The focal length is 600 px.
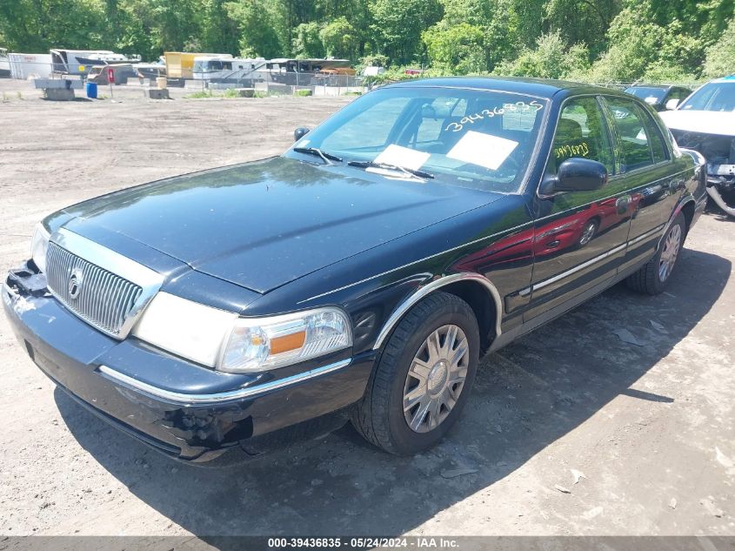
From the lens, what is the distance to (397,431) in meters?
2.76

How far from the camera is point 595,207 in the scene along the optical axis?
149 inches

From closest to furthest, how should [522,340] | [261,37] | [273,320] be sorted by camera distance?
[273,320], [522,340], [261,37]

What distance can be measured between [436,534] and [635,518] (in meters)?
0.93

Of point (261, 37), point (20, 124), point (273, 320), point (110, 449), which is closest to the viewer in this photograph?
point (273, 320)

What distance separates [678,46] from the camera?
33188 mm

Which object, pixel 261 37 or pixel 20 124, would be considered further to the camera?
pixel 261 37

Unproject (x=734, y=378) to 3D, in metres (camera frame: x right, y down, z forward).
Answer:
(2.46, 0.69, 4.01)

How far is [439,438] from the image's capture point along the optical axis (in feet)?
9.99

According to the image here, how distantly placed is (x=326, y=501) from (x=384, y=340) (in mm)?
770

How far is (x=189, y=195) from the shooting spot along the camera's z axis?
10.6ft

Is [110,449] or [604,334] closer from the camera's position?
[110,449]

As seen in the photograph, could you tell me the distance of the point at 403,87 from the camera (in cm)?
432

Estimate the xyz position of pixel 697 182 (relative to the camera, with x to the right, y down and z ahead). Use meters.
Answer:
(3.02, -0.85, 5.48)

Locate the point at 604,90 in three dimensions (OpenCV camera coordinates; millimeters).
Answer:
(1705, -1329, 4301)

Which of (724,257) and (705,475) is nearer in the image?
(705,475)

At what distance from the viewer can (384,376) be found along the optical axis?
260 centimetres

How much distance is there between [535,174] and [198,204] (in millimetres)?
1847

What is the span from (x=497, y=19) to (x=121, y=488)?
171 feet

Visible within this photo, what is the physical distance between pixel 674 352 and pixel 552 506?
2.21m

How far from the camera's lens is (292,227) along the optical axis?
108 inches

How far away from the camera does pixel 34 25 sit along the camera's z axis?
201 feet

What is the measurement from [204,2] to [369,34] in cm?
2047
